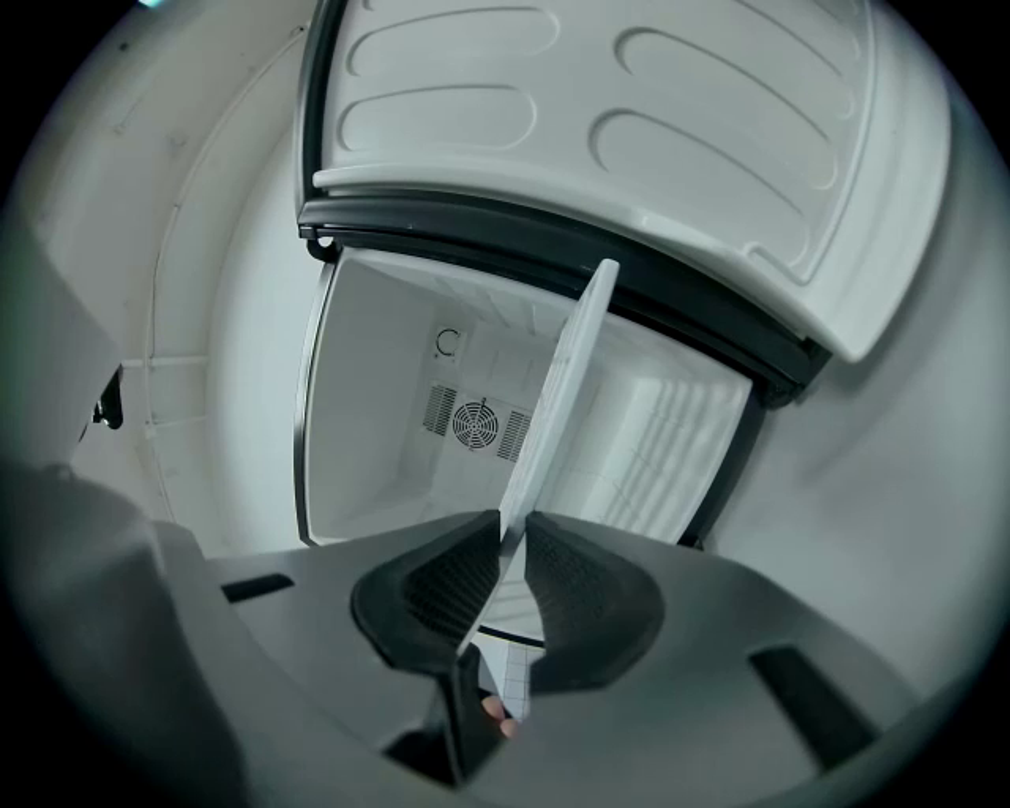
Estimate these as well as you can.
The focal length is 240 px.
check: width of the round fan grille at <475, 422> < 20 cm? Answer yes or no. yes
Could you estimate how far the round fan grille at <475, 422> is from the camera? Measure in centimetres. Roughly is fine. 42 cm
